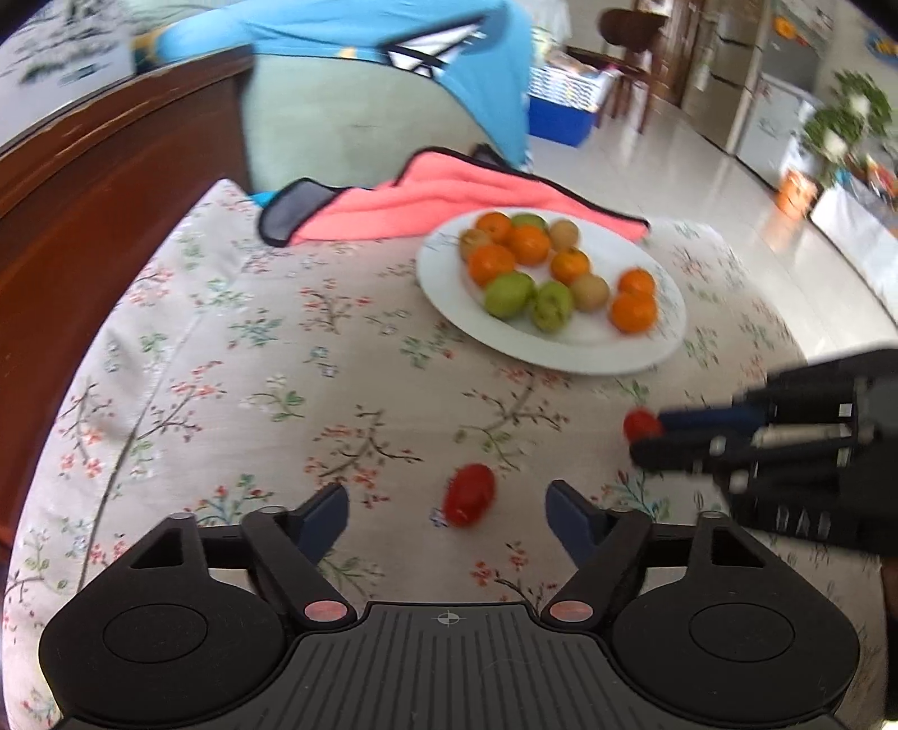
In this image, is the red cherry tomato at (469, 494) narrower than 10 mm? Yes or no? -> No
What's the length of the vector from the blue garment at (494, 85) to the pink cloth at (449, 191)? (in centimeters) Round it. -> 14 cm
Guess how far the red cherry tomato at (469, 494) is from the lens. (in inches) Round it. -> I'd say 7 in.
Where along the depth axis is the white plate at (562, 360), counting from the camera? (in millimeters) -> It's 238 mm away.
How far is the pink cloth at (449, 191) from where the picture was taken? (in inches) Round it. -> Depth: 14 in.
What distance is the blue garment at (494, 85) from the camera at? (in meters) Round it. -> It's about 0.34 m away.
